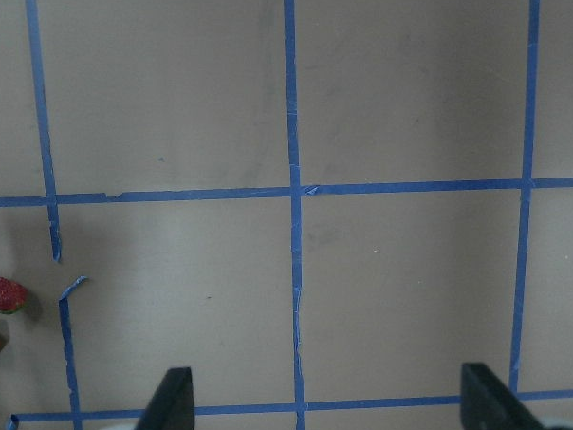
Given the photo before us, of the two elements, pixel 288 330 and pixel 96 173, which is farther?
pixel 288 330

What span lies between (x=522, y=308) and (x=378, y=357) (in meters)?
0.162

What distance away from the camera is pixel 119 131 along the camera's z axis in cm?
43.1

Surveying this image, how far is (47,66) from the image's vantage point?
42.1 cm

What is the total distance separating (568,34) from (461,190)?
17.9cm

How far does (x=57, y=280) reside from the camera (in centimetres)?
45.3

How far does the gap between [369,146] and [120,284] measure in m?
0.289

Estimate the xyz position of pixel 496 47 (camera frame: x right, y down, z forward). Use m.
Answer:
(0.203, -0.161, 0.423)

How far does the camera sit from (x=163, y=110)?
1.407 feet

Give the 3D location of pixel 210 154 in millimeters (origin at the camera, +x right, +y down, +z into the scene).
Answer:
(-75, -60, 436)

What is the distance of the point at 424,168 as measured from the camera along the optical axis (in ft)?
1.446

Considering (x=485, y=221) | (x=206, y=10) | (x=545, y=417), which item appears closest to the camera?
(x=206, y=10)

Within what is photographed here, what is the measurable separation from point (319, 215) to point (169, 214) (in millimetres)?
151

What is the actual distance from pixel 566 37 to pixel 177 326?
1.585ft

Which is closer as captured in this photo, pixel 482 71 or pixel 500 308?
pixel 482 71

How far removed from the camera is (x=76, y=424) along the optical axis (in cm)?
47.7

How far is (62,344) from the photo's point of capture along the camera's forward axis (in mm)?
463

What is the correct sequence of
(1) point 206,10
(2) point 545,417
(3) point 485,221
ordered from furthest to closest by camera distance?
(2) point 545,417
(3) point 485,221
(1) point 206,10

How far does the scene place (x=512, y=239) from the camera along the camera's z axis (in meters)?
0.453

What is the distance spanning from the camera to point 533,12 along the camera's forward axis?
0.418 meters

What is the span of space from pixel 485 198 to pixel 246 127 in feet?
0.826

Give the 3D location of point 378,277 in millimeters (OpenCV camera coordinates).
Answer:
(95, 65, 458)

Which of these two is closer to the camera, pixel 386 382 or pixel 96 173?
pixel 96 173
